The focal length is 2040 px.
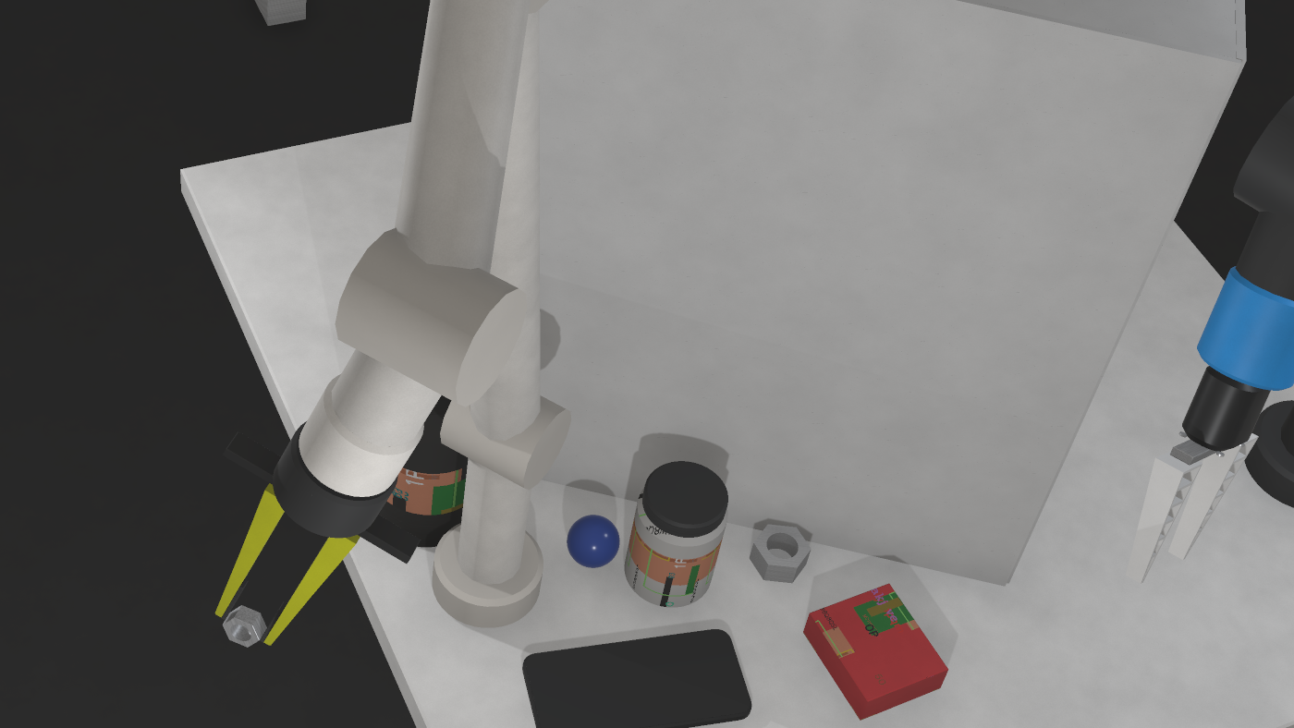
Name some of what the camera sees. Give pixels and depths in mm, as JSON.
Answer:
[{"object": "ball", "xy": [592, 540], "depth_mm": 1511}, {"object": "nut", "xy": [786, 543], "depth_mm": 1567}]

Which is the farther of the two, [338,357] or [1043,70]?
[338,357]

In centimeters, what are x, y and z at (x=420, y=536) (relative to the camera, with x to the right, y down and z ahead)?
(-16.9, 12.8, 152.1)

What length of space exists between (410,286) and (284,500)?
0.514ft

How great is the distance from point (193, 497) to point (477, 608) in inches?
42.06

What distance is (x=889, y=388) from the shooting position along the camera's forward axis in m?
1.44

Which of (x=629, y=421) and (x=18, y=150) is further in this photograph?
(x=18, y=150)

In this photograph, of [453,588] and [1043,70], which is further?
[453,588]

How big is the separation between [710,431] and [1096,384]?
285 mm

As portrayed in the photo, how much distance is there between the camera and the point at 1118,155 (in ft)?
4.12

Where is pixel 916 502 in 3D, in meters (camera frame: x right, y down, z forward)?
(0.201, 0.103, 1.526)

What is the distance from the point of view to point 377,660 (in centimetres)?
233.3

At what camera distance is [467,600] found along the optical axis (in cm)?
146.6

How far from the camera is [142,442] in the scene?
2.49 metres

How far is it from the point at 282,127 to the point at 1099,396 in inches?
59.85

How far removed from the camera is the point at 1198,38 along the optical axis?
120.1 centimetres

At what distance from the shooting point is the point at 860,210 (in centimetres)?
132.6

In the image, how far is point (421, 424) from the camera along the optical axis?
3.227 feet
